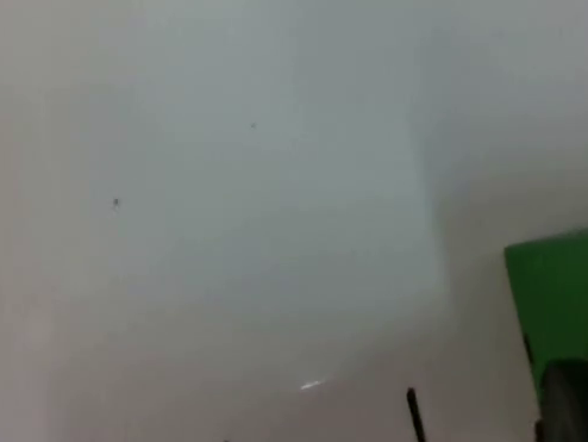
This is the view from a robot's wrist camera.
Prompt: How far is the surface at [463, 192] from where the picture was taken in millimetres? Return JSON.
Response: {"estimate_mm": 149}

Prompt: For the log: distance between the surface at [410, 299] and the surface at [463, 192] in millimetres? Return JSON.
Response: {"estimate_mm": 25}

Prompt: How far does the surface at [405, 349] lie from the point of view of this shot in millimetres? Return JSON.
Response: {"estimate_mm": 141}

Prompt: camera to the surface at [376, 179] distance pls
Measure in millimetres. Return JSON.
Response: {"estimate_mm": 144}

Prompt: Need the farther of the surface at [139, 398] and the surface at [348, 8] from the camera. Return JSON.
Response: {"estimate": "surface at [348, 8]"}

